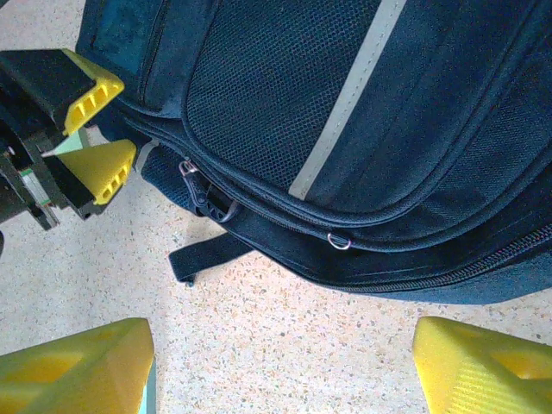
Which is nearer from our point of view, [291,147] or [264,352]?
[291,147]

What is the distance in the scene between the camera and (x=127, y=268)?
359 mm

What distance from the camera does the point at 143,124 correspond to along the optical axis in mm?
265

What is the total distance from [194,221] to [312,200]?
17.4cm

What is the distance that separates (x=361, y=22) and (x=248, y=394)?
27.7cm

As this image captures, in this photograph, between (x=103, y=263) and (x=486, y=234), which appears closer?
(x=486, y=234)

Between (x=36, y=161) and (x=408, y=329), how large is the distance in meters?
0.256

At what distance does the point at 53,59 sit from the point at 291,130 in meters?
0.168

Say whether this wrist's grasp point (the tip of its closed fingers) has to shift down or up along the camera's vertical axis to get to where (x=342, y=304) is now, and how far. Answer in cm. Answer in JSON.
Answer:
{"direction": "down", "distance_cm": 3.4}

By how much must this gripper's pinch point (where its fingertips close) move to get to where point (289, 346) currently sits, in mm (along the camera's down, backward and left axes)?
(71, -170, -8)

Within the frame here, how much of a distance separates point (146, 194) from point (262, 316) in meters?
0.177

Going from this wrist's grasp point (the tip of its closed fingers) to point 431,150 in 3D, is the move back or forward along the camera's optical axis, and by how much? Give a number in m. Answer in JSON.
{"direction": "forward", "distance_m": 0.052}

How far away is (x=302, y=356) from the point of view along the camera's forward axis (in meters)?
0.257

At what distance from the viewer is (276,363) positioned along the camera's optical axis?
268 millimetres

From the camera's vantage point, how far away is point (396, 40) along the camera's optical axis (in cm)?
14.2

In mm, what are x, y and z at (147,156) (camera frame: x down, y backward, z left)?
(-48, -297, 115)

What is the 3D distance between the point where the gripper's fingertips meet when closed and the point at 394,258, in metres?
0.096

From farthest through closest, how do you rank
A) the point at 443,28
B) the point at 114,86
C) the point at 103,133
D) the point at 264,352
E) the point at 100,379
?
the point at 103,133, the point at 264,352, the point at 114,86, the point at 443,28, the point at 100,379

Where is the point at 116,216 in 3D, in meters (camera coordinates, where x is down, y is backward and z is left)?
(0.007, -0.371, 0.177)

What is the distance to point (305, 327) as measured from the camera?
25.7 centimetres

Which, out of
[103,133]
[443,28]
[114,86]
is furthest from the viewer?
[103,133]

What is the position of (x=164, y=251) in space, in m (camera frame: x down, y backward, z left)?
(0.041, -0.334, 0.112)

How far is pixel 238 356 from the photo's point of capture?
0.936 ft

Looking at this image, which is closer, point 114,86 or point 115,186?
point 114,86

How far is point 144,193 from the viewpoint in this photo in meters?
0.351

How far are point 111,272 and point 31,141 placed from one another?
0.214 meters

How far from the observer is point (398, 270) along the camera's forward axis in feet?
0.546
